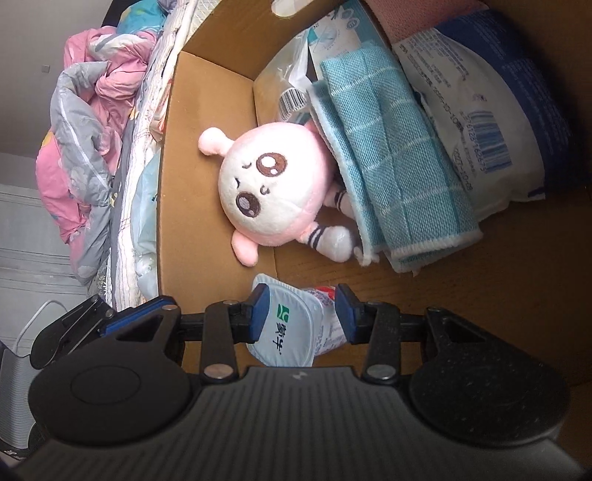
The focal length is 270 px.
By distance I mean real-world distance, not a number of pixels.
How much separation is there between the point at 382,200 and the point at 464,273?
6.9 centimetres

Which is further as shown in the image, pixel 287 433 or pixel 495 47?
pixel 495 47

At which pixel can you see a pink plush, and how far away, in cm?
(270, 189), 18.4 cm

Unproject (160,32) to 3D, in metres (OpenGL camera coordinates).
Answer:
(-0.606, 0.841, -0.869)

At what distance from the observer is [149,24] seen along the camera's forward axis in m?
0.932

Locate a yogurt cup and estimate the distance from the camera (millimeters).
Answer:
(292,326), 141 millimeters

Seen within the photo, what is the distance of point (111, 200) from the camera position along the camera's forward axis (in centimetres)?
89.5

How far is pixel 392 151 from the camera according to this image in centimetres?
15.2

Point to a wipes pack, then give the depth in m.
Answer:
[481,122], 0.109 m

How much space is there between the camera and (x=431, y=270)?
6.35 inches

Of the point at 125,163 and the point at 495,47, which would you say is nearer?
the point at 495,47

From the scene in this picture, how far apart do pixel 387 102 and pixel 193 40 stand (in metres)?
0.232

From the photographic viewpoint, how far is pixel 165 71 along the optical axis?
663 millimetres

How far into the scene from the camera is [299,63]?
0.733 feet

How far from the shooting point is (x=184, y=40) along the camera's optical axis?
0.746 meters

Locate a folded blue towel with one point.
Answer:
[392, 167]

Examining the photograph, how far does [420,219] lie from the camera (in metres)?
0.136

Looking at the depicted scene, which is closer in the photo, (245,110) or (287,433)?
(287,433)

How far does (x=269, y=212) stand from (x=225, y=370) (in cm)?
14.1

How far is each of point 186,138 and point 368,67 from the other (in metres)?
0.165

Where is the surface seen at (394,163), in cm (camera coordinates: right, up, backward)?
(5.5, 3.6, -15.1)
